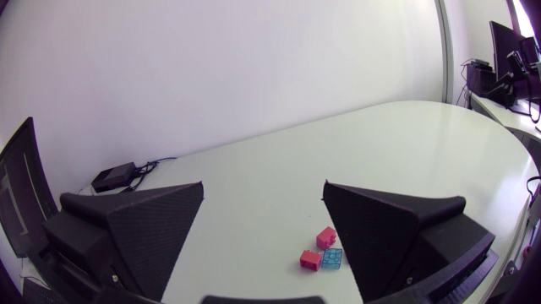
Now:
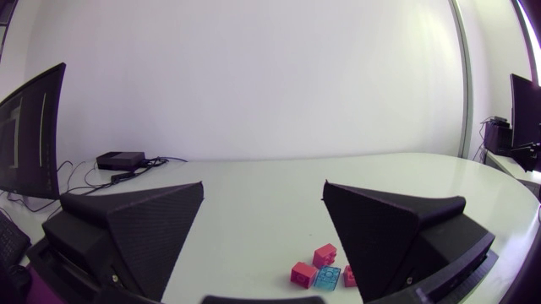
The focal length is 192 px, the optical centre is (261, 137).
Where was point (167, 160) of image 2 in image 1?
[157, 162]
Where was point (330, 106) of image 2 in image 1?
[306, 71]
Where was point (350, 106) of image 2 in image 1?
[326, 67]
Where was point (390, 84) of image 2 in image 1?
[364, 38]
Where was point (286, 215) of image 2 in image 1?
[284, 199]
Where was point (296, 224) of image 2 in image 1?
[294, 206]
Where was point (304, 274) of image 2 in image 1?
[311, 261]
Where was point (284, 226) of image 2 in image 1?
[284, 211]
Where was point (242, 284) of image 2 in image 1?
[260, 278]
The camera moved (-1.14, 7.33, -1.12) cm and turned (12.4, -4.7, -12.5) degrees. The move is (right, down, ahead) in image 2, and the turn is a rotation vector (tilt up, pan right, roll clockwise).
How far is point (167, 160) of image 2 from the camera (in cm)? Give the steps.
In image 1: (157, 162)
Lens distortion: too large to triangulate
Estimated depth ≈ 79.8 cm
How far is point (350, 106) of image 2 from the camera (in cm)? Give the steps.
In image 1: (326, 67)
Lens distortion: too large to triangulate
Estimated depth ≈ 77.0 cm
